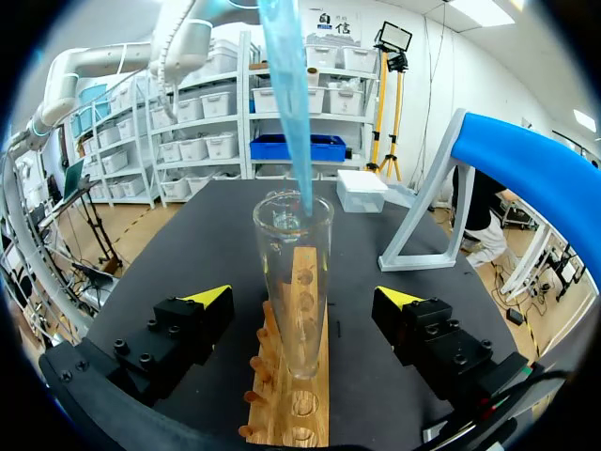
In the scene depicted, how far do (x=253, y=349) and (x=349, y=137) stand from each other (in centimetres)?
227.2

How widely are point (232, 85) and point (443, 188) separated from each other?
2.980 metres

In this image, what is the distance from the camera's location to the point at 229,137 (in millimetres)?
1613

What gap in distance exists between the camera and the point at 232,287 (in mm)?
272

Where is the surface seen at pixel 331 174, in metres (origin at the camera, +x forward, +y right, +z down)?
(2.132, 0.302, -0.496)

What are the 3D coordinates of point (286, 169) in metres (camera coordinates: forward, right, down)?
(2.056, -0.186, -0.528)

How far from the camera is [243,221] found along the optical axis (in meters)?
0.427

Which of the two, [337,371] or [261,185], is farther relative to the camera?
[261,185]

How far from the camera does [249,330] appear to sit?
0.699 ft

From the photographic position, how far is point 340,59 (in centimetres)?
132.4

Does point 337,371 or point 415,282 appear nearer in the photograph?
point 337,371

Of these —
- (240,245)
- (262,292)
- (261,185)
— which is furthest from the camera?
(261,185)

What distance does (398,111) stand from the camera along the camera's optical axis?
1515 mm

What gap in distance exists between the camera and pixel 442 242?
1.194 ft

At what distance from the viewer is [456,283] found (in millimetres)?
262

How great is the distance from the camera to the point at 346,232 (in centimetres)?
39.9

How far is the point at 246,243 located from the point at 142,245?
1789mm

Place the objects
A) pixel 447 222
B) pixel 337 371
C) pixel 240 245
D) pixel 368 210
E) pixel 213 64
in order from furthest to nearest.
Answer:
1. pixel 447 222
2. pixel 213 64
3. pixel 368 210
4. pixel 240 245
5. pixel 337 371

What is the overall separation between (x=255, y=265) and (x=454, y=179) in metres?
1.487

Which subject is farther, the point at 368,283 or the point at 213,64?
the point at 213,64

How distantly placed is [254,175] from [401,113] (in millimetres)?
1812

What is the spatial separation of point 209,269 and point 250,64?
5.708 ft

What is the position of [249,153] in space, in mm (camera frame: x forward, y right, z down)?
(1701, -505, -602)
